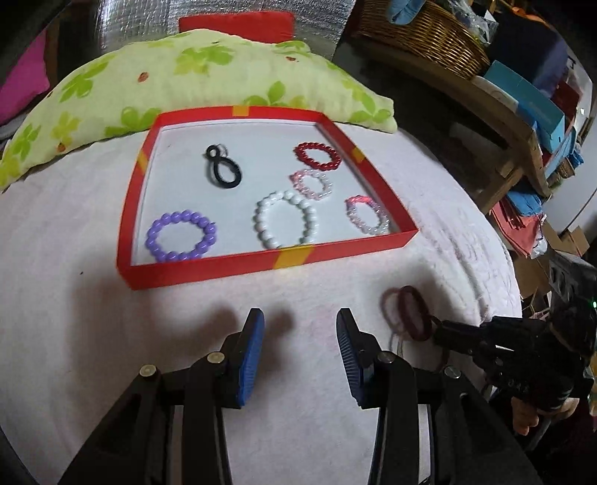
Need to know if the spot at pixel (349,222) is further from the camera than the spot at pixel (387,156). no
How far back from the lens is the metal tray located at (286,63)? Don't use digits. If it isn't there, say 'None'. None
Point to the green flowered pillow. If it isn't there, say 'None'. (167,85)
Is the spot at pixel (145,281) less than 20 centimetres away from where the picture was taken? yes
